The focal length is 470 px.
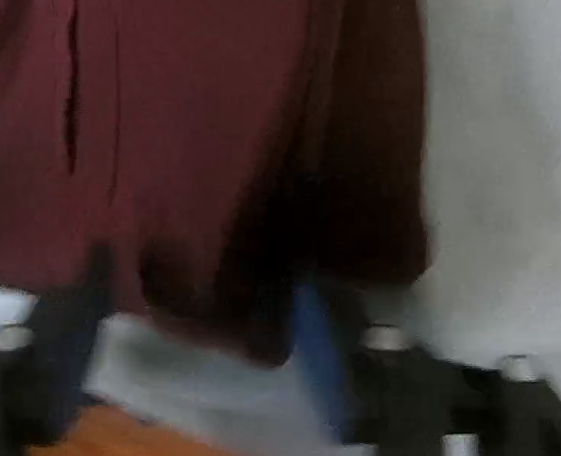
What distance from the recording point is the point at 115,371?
0.269m

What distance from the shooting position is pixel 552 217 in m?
0.158

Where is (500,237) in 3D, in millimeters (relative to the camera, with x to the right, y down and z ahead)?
(84, 7, 168)

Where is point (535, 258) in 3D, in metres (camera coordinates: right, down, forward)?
(0.097, 0.016, 0.163)

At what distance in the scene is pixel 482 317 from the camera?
0.173 meters

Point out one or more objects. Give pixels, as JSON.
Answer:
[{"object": "pants", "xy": [164, 62]}]

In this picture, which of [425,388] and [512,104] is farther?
[512,104]

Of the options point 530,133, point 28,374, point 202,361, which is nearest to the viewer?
point 28,374

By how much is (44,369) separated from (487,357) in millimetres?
160

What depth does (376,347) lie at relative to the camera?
0.295 feet

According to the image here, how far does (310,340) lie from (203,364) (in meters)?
0.151

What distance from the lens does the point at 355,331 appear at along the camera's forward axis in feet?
0.312

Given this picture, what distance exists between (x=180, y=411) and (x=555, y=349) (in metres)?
0.189

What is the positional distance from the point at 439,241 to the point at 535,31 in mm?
88

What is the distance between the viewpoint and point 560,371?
158mm

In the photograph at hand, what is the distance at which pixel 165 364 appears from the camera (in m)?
0.250

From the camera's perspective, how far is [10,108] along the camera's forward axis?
0.180 metres

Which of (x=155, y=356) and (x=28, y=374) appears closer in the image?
(x=28, y=374)
